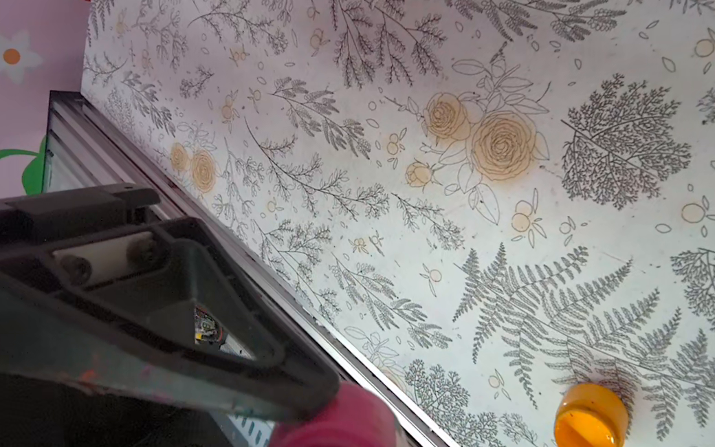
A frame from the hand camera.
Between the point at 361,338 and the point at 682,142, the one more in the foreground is the point at 682,142.
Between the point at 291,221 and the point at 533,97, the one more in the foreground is the point at 533,97.
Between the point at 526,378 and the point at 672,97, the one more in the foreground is the point at 672,97.
